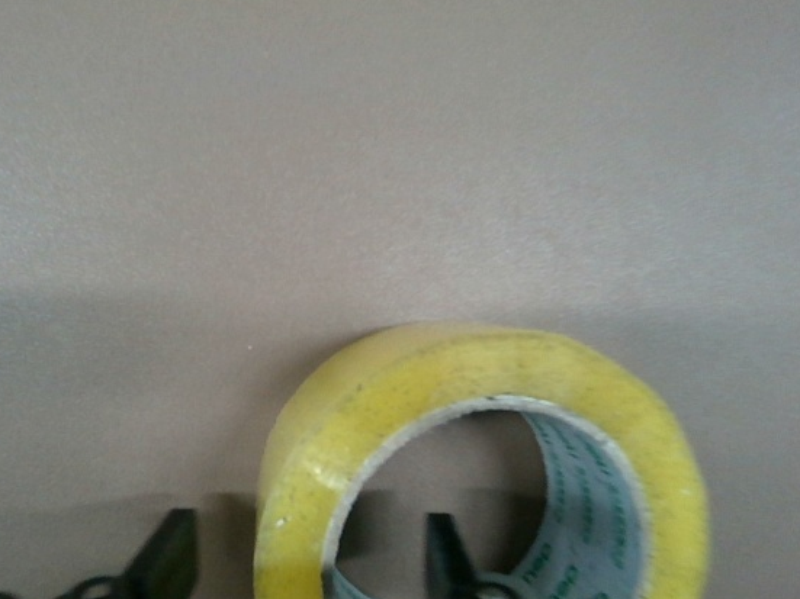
**Question:** Please tell me how far I should go up or down in the gripper's frame to center on the tape. Use a full sentence.
**Answer:** On the wrist cam picture, the tape is away from where the fingers aim, vertically, by 16 millimeters up.

**Question:** i need the depth for the tape
Use a full sentence.
**Answer:** Looking through the camera, the tape is about 140 millimeters away.

